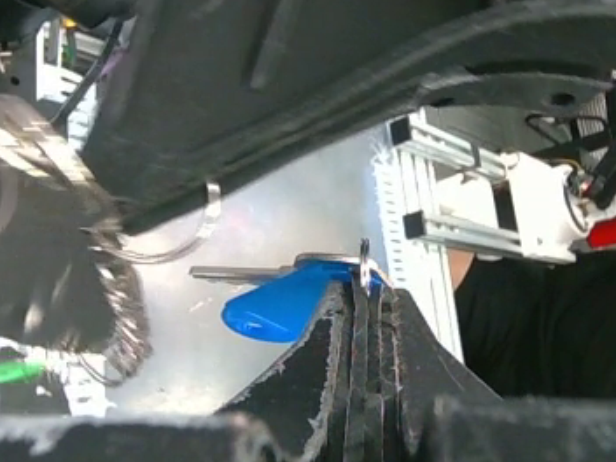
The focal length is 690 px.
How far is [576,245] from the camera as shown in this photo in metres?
1.02

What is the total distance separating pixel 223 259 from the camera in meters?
0.56

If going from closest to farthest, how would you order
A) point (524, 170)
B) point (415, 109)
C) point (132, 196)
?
point (132, 196) → point (415, 109) → point (524, 170)

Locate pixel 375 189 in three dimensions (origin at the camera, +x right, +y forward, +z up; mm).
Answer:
(75, 751, 45)

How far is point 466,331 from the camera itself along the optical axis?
1086 millimetres

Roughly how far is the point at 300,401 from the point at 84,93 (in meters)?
0.46

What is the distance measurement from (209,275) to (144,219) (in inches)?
16.38

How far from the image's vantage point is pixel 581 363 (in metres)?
1.04

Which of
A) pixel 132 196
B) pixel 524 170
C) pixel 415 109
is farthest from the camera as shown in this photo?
pixel 524 170

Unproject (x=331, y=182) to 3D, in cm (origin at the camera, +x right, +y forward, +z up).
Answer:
(2.5, 69.3, 4.9)

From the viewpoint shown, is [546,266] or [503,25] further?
[546,266]

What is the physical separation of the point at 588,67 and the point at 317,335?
0.09 m

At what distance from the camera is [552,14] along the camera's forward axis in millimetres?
127

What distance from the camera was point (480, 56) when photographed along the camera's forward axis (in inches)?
5.32

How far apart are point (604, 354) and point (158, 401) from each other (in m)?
0.78

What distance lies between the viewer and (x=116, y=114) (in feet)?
0.41

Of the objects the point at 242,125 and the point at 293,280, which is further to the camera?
the point at 293,280

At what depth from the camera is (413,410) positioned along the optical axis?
2.95 inches

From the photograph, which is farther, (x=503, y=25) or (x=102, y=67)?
(x=102, y=67)

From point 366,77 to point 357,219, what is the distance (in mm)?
582

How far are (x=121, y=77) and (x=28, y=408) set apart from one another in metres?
0.35

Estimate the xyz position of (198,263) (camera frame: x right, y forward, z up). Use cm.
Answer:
(-8.3, 54.2, -2.4)

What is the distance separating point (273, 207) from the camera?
0.62 metres
